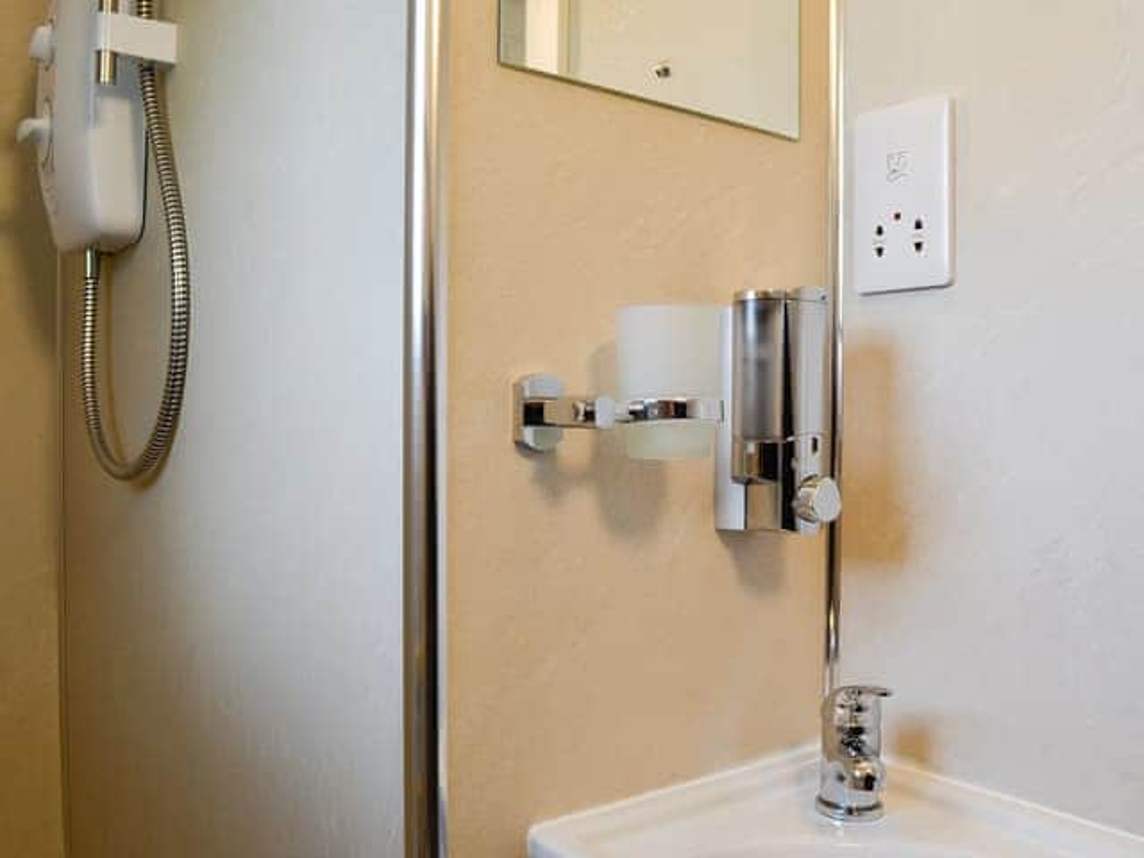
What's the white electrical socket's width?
79 mm
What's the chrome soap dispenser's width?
74 mm
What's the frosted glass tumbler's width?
71 mm
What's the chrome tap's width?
42 mm
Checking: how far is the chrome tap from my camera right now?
1153 mm
